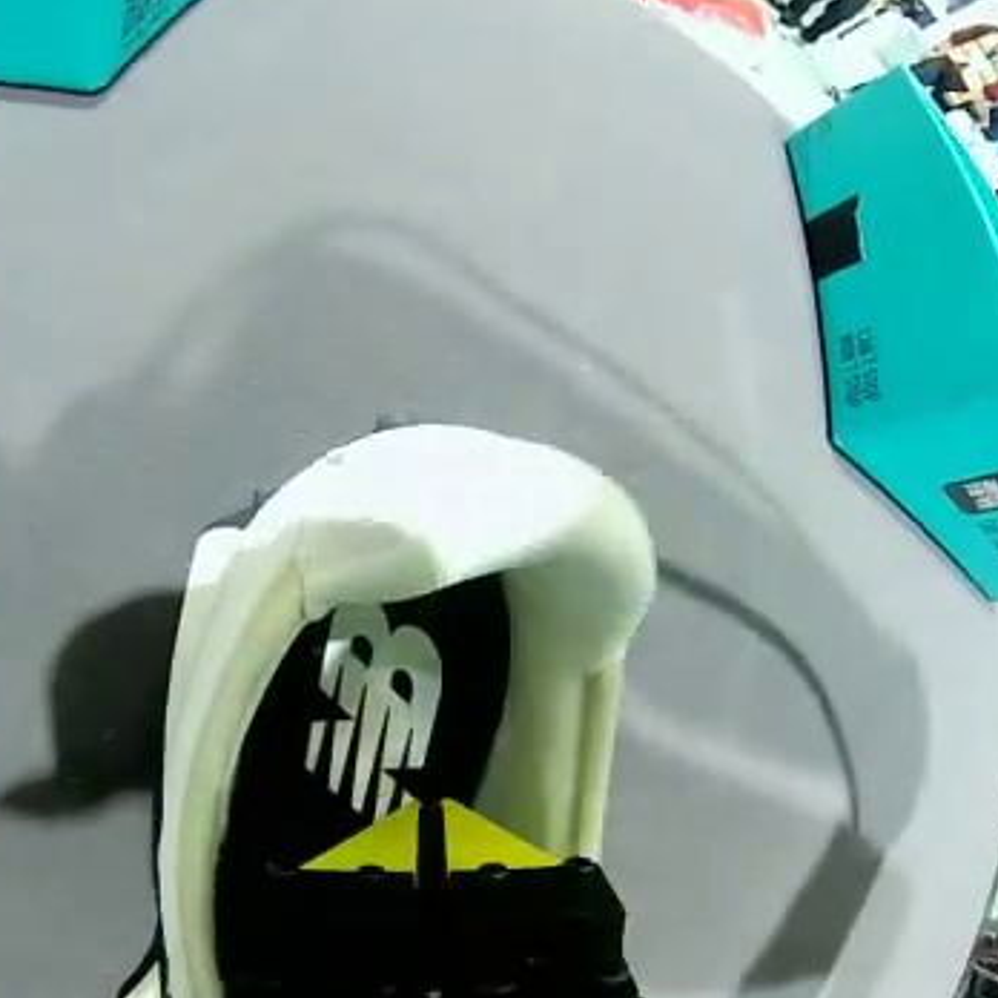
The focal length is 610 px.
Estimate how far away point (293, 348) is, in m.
0.182
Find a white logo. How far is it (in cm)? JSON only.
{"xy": [382, 678], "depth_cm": 13.8}
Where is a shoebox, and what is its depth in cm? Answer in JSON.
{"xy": [899, 291], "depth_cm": 23.8}
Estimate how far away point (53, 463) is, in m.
0.153
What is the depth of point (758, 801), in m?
0.246
